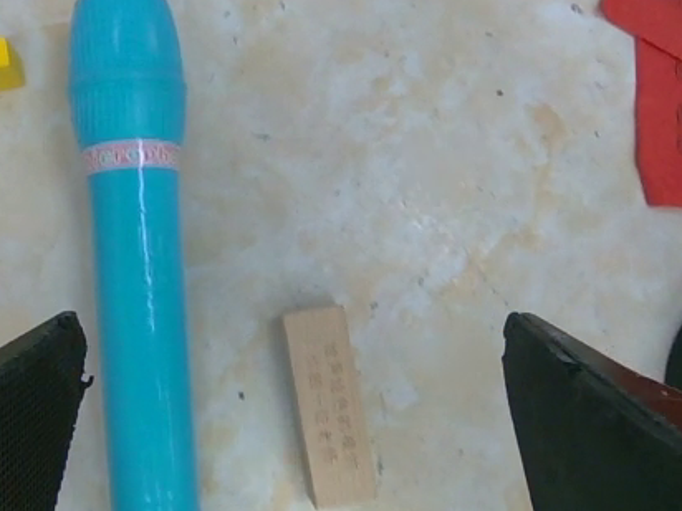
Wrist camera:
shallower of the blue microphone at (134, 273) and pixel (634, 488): Pixel (634, 488)
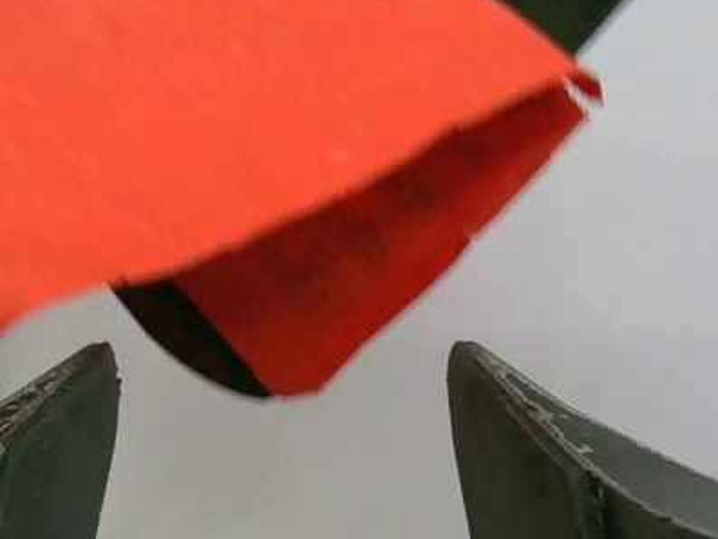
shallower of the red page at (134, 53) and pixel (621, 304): The red page at (134, 53)
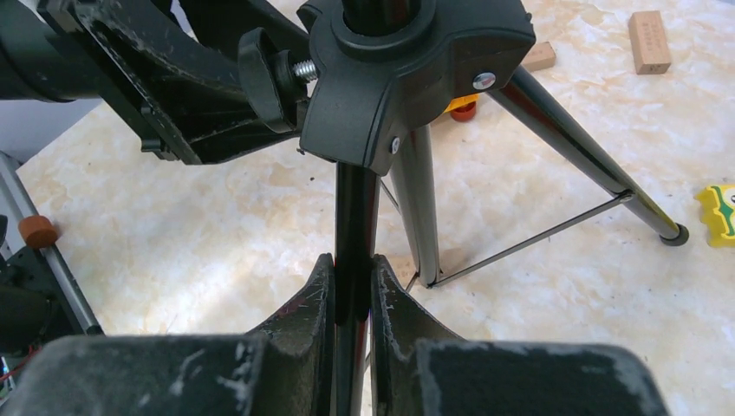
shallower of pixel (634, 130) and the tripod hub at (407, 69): The tripod hub at (407, 69)
